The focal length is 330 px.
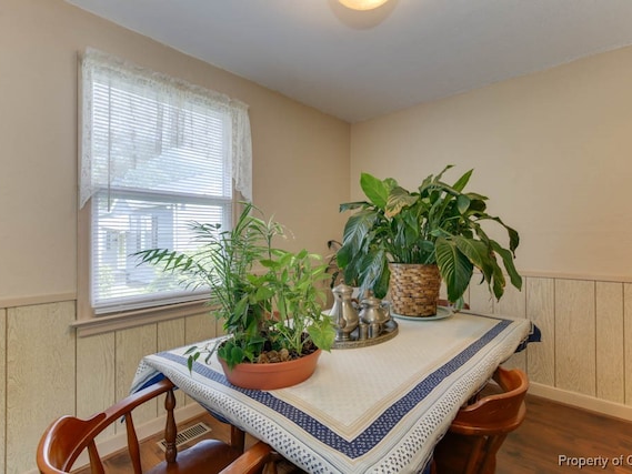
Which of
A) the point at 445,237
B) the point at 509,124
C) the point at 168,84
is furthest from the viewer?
the point at 509,124

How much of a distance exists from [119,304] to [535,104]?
119 inches

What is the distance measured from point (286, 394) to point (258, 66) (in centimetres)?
217

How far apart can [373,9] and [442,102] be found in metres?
1.35

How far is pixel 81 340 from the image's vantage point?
175 centimetres

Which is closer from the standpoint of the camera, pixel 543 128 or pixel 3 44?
pixel 3 44

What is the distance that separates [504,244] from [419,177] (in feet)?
2.96

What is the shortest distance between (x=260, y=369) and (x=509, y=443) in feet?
5.81

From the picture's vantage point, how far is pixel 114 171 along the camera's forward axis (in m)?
1.82

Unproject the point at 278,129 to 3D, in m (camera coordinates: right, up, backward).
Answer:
(-0.31, 0.88, -2.75)

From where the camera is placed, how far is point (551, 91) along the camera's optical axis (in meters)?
2.32

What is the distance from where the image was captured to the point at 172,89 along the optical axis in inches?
81.4

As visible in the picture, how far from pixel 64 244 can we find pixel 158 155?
0.69 meters

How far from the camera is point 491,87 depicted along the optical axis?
101 inches

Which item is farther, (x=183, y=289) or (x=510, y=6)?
(x=183, y=289)

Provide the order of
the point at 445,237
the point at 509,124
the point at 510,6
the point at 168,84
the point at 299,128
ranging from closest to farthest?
the point at 445,237
the point at 510,6
the point at 168,84
the point at 509,124
the point at 299,128

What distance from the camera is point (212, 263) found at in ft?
3.14

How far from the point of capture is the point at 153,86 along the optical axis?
199cm

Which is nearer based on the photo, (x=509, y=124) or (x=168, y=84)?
(x=168, y=84)

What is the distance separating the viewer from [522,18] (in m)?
1.79

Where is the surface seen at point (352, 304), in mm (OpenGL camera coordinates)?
(149, -274, -1347)

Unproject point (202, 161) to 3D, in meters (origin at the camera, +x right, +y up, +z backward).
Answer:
(-0.76, 0.51, -2.25)

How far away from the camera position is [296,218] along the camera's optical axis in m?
2.91
